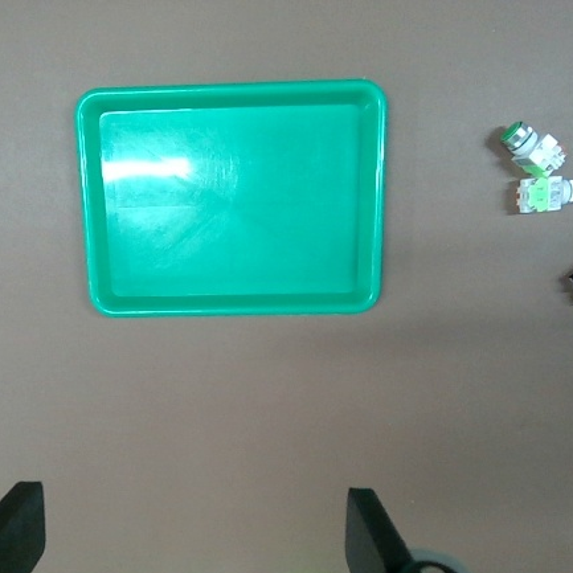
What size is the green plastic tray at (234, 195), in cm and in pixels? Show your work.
True size ≈ 33.3 cm
Opposite edges: (84, 205), (381, 194)
Size in the image = √((381 - 84)² + (205 - 194)²) = 297 px
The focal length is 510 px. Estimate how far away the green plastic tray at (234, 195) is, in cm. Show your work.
Depth = focal length × true size / size in the image = 510 × 33.3 / 297 = 57.2 cm
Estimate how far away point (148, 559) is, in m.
0.711
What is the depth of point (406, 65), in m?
0.557
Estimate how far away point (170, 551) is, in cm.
70.7
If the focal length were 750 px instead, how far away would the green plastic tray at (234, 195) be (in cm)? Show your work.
Depth = focal length × true size / size in the image = 750 × 33.3 / 297 = 84.1 cm
